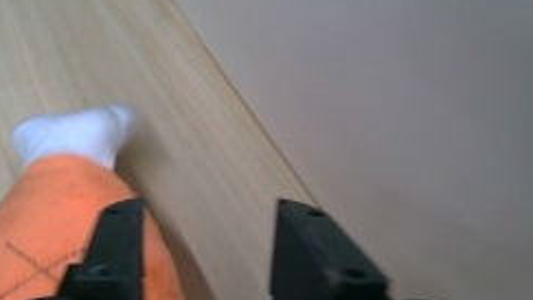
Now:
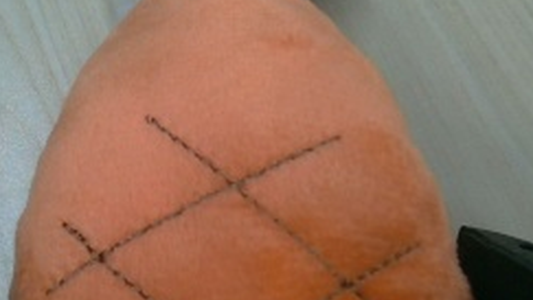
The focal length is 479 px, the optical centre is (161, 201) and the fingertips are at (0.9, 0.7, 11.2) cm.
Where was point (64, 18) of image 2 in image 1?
out of view
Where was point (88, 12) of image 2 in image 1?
[3, 184]
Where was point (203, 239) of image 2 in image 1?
[27, 297]
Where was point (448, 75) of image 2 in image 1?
[220, 196]
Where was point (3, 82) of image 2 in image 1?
out of view
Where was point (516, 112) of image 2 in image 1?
[261, 212]
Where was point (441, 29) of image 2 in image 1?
[216, 169]
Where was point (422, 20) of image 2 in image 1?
[204, 165]
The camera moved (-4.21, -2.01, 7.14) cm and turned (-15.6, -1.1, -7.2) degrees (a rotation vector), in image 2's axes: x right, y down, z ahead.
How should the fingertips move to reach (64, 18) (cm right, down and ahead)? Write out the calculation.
Match in image 1: out of view, so can't triangulate
Depth ≈ 13.5 cm
Right of the camera = (x - centre x) × depth / focal length = (64 - 161) × 13.5 / 479 = -2.7 cm
Down from the camera = (y - centre y) × depth / focal length = (18 - 201) × 13.5 / 479 = -5.2 cm
Offset = (right, down, depth) - fingertips = (-2.7, -5.2, 13.5) - (0.9, 0.7, 11.2) = (-3.6, -5.9, 2.3) cm
Would closing now pinch that exact spot? no
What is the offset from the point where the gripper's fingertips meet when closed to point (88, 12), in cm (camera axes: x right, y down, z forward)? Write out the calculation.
Match in image 1: (3, 184)
Lens distortion: small
With the camera's turn undone = (3, 184) rotated by (15.6, 1.1, 7.2) degrees = (17, 29)
Parallax in x = 17 - 88 = -71 px
Pixels from centre = 17 - 161 = -144 px
Depth = (focal length × move right - pixels from centre × move ahead) / parallax = (479 × (-4.21) - (-144) × 7.14) / (-71) = (-2016.59 - (-1028.16)) / (-71) = -988.43 / (-71) = 13.9 cm
Right of the camera = (x - centre x) × depth / focal length = (88 - 161) × 13.9 / 479 = -2.1 cm
Down from the camera = (y - centre y) × depth / focal length = (12 - 201) × 13.9 / 479 = -5.5 cm
Offset = (right, down, depth) - fingertips = (-2.1, -5.5, 13.9) - (0.9, 0.7, 11.2) = (-3.0, -6.2, 2.7) cm
Would closing now pinch that exact spot? no
